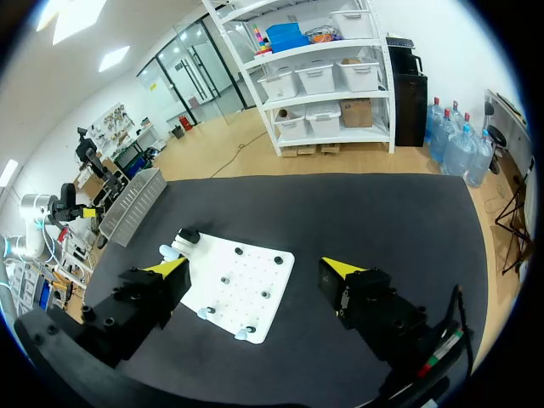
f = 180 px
i need the depth for the spot at pixel (299, 134)
I need it in centimeters. -> I'd say 157.9 centimetres.
Compare the depth of the spot at pixel (134, 257) and the spot at pixel (176, 128); which is closer to the camera? -> The spot at pixel (134, 257) is nearer.
What depth would a depth sensor at the camera report for the spot at pixel (159, 151), in centimeters? -> Estimated at 366.2 centimetres.
How long would a straight line from the spot at pixel (311, 280) to the spot at pixel (409, 159) be, in centimeters? -> Roughly 157.5 centimetres.
Which object, the spot at pixel (409, 159) or the spot at pixel (311, 280), has more distance to the camera? -> The spot at pixel (409, 159), by depth.
What depth would a depth sensor at the camera report for the spot at pixel (189, 255), in centimeters? -> 36.0 centimetres, roughly.
